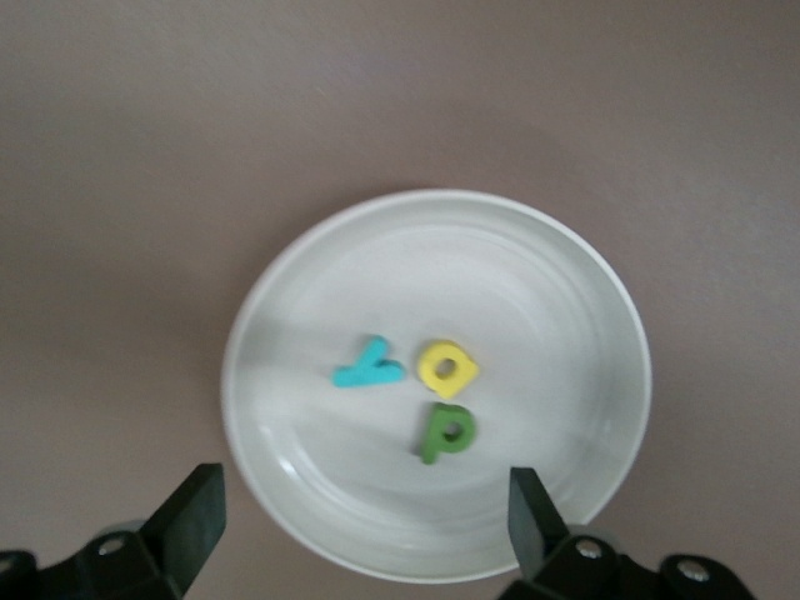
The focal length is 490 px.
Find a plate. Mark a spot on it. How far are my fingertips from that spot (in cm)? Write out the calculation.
Where the fingertips would meet: at (371, 478), depth ≈ 16.4 cm
Plate: at (473, 269), depth ≈ 23.0 cm
Ahead = object depth - fingertip depth = 23.0 - 16.4 = 6.6 cm
Right of the fingertips ≈ 4.4 cm
Down from the fingertips ≈ -7.5 cm
Total distance = √(ahead² + right² + down²) = √(6.6² + 4.4² + (-7.5)²) = 10.9 cm
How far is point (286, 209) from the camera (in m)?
0.229
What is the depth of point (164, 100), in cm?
21.6
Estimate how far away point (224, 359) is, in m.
0.246
